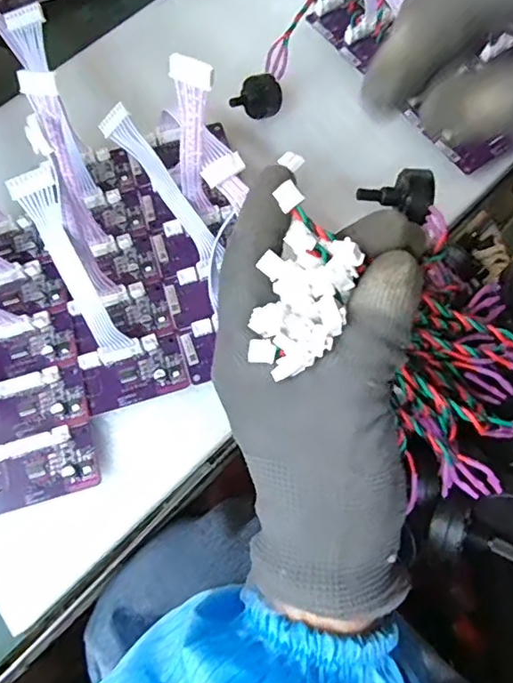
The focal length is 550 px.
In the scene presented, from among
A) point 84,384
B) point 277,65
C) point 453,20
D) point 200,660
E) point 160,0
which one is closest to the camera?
point 453,20

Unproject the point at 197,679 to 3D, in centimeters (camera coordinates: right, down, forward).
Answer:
(-2.0, 11.0, 19.4)

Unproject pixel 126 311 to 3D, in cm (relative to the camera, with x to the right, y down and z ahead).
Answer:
(-7.5, -1.8, 31.4)

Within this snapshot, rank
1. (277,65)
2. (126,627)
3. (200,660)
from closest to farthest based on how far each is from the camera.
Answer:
(200,660)
(126,627)
(277,65)

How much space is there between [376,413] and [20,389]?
199mm

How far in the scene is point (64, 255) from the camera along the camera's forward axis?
0.861 feet

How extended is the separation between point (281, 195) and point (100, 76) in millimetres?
251

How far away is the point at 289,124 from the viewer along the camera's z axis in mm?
355

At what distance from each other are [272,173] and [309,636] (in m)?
0.171

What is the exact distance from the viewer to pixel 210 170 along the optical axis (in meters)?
0.270

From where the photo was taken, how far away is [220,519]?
0.951 feet

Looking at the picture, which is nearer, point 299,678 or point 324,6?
point 299,678

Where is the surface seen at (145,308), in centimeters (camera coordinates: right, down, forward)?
(-6.4, -2.0, 31.4)

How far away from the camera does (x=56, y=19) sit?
1.272ft

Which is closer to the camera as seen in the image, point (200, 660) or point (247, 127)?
point (200, 660)

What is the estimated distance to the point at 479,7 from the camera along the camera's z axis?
0.160 meters

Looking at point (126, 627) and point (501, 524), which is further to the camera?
point (126, 627)

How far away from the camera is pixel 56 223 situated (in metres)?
0.259

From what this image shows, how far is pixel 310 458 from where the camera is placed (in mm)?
199

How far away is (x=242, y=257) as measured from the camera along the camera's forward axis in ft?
0.718

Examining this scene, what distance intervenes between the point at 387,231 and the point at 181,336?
143 mm

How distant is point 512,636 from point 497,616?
0.047 feet

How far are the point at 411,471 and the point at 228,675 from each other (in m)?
0.102
